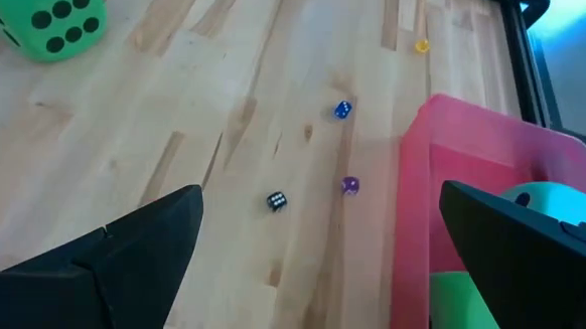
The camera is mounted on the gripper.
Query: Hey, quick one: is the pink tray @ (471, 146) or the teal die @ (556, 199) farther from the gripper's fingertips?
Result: pink tray
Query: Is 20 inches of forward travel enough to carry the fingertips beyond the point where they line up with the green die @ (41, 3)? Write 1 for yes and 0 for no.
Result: 1
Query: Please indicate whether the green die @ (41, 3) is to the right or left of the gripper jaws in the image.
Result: left
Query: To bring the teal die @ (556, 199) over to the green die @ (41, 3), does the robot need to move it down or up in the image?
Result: up
